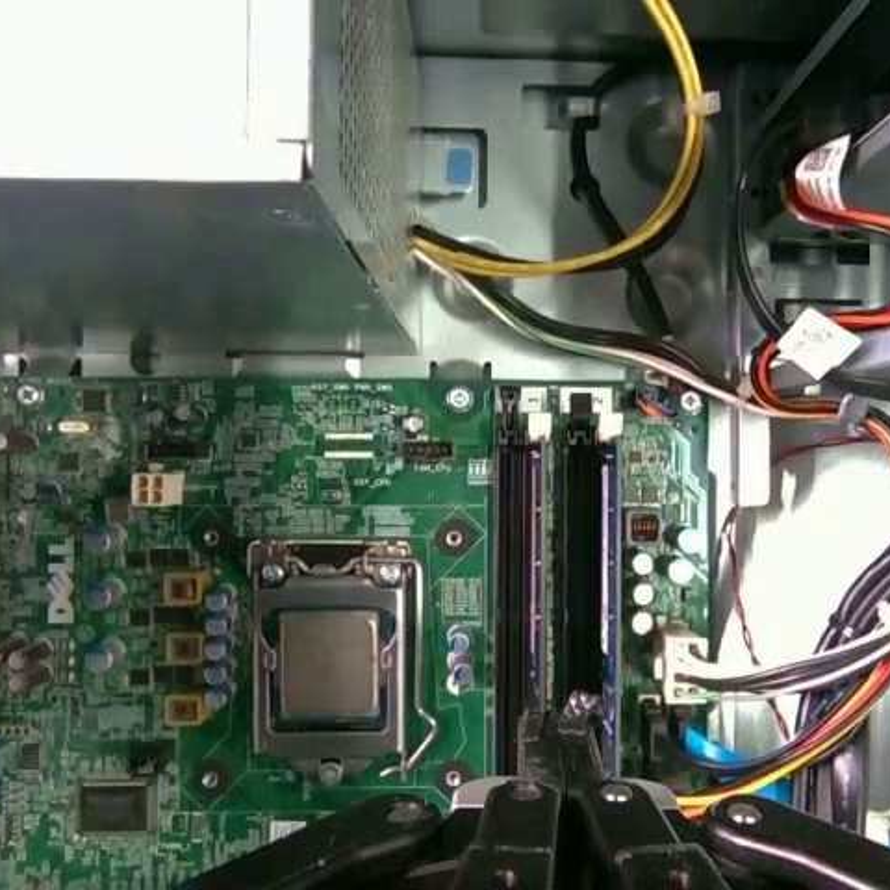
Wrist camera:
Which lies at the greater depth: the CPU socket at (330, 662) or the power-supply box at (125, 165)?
That would be the CPU socket.

